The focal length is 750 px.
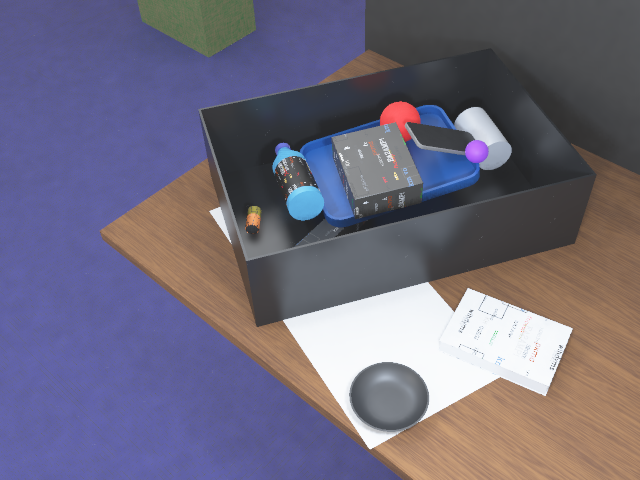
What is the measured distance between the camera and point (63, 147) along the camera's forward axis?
10.027ft

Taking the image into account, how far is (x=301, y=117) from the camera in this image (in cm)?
148.5

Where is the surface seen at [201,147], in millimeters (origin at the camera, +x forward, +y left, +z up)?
(3026, 480, 374)

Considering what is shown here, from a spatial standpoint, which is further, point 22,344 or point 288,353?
point 22,344

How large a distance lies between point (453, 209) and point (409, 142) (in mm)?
305

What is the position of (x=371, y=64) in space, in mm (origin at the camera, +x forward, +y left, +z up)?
(1779, -123, 417)

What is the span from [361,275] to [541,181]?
0.431 meters

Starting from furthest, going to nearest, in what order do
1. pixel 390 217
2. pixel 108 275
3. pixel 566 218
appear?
pixel 108 275 → pixel 390 217 → pixel 566 218

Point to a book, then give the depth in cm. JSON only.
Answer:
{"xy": [505, 341], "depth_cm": 119.5}

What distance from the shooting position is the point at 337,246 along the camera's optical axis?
3.872 ft

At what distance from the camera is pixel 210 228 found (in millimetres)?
1428

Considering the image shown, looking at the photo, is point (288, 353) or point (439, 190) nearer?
point (288, 353)

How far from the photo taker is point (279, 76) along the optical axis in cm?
334.2

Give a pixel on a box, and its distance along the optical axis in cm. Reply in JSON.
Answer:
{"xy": [376, 170], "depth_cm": 131.6}

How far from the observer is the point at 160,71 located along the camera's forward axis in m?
3.400

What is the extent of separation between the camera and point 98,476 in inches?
81.80

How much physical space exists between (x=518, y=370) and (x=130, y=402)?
141.5cm

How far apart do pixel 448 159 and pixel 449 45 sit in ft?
1.144

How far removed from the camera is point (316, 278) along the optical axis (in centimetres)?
122.1
